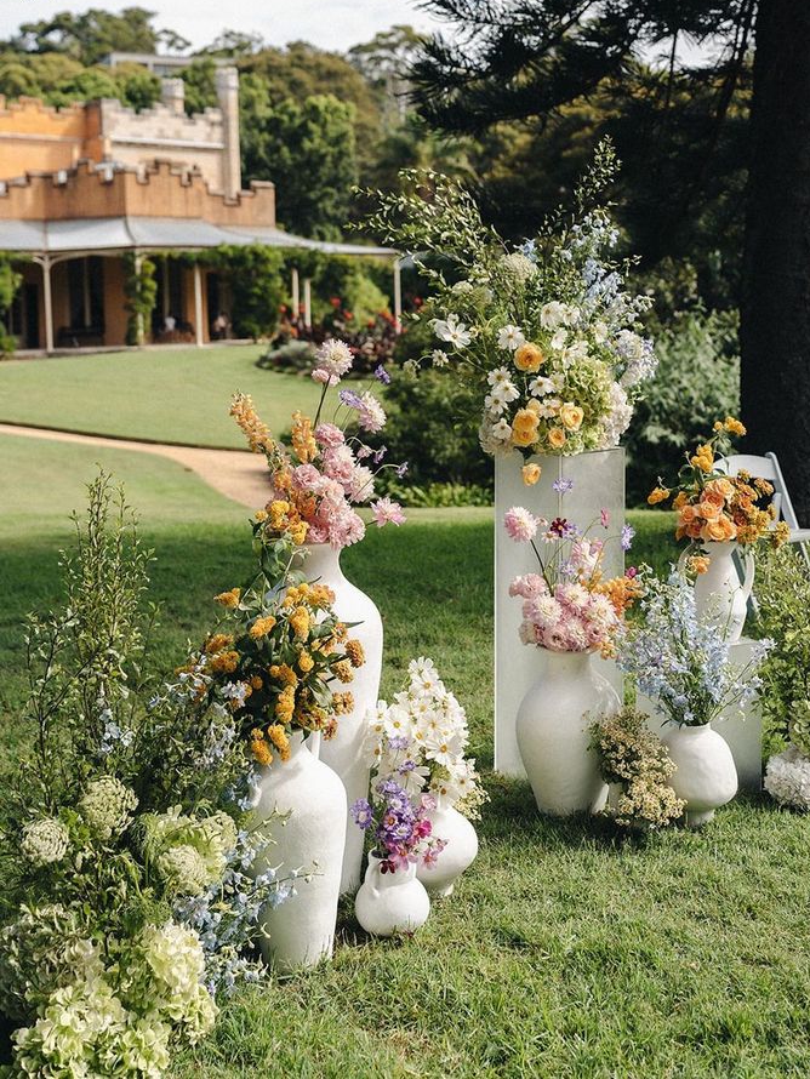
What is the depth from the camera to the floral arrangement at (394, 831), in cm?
347.9
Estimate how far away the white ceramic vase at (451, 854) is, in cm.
367.6
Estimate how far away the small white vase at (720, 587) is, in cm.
468.4
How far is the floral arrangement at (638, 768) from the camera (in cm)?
407.8
